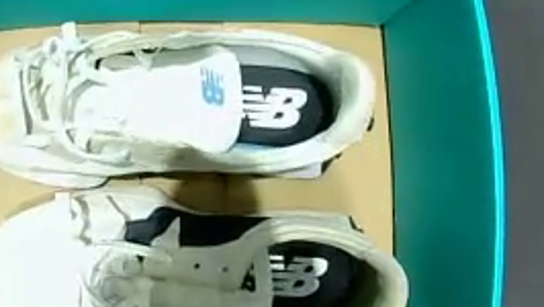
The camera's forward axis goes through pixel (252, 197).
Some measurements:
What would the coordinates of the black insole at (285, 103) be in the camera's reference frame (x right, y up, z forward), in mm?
32, 42, 295
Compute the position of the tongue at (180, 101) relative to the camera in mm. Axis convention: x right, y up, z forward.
-34, 37, 252
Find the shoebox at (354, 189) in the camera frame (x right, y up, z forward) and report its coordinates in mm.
97, -21, 354
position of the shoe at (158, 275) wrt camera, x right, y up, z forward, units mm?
-46, -63, 239
